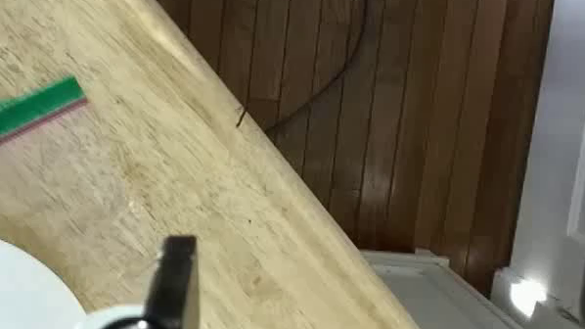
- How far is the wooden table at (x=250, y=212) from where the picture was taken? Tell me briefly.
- I'd estimate 40.5 cm.
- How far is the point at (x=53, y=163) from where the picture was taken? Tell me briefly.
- I'd estimate 38.5 cm.
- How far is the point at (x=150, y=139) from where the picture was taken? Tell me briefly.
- I'd estimate 39.1 cm.
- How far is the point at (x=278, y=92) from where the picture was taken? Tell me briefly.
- I'd estimate 141.0 cm.
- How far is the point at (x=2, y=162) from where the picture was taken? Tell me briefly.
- I'd estimate 38.0 cm.
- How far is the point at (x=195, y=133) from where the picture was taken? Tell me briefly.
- I'd estimate 39.4 cm.
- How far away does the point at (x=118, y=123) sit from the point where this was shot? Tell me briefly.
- About 38.7 cm from the camera.
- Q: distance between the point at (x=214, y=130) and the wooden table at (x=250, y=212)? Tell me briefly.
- About 5.1 cm.
